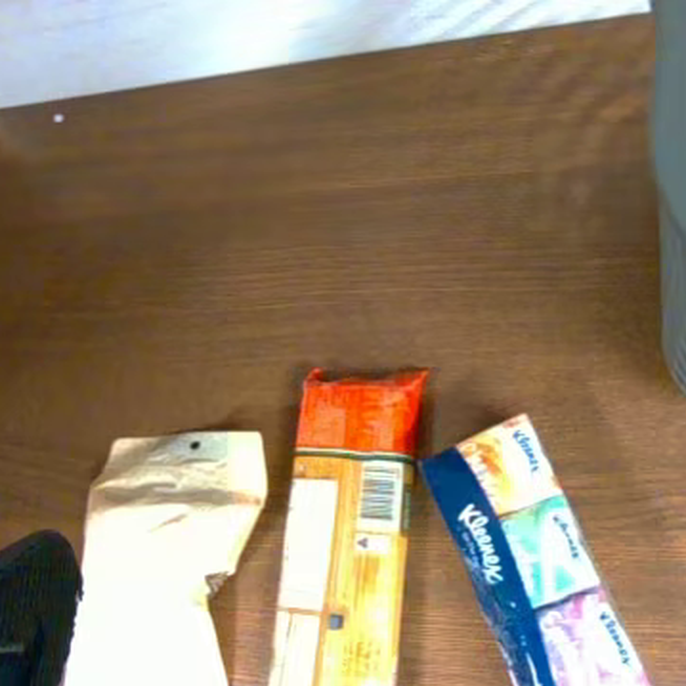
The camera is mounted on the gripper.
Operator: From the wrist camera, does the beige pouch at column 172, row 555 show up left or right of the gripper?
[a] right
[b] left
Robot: [b]
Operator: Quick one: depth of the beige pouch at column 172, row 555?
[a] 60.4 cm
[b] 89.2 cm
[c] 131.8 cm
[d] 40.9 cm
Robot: [d]
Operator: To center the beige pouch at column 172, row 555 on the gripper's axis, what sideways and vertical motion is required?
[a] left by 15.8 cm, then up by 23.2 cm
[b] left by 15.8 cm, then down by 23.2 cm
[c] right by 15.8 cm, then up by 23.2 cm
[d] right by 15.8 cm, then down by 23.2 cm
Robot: [b]
